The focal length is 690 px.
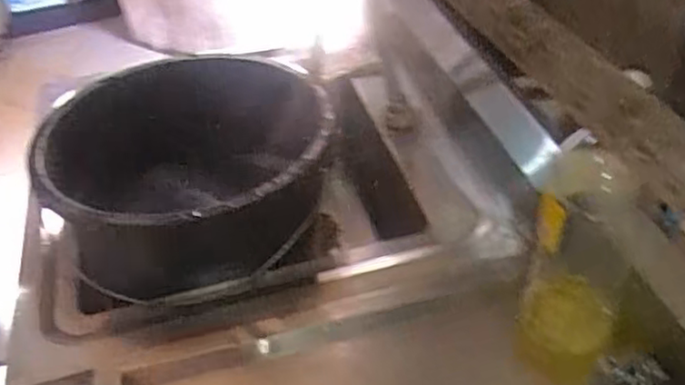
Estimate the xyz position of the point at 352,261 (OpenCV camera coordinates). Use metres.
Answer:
(0.011, 0.078, 0.770)

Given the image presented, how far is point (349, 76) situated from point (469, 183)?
24.6 centimetres

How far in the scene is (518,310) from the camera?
26.28 inches

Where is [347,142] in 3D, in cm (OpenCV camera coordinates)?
(0.9, -8.7, 118.6)

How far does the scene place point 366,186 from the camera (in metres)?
1.265

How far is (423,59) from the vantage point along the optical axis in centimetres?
93.8

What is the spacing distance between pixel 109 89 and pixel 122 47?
1.895 metres

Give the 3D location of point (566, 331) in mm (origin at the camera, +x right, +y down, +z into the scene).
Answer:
(208, 129, 638)

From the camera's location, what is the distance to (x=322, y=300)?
713 millimetres

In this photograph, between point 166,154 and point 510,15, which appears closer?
point 510,15

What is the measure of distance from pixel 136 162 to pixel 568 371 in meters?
0.641

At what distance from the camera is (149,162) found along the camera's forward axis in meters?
0.981

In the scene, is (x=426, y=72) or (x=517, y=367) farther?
(x=426, y=72)

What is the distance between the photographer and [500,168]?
937 millimetres

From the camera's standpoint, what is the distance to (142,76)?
0.906 metres

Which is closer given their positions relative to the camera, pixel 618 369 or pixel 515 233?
pixel 618 369

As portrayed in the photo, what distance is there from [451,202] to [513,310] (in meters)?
0.353

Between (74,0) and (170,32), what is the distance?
38.5 centimetres

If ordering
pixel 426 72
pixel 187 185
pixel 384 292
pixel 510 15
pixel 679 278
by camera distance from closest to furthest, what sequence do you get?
pixel 510 15, pixel 679 278, pixel 384 292, pixel 426 72, pixel 187 185

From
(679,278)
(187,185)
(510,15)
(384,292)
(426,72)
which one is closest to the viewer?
(510,15)

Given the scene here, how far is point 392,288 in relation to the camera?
0.722 metres

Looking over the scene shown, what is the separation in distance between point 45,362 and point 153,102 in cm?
38.3

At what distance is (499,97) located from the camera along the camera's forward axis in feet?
2.814
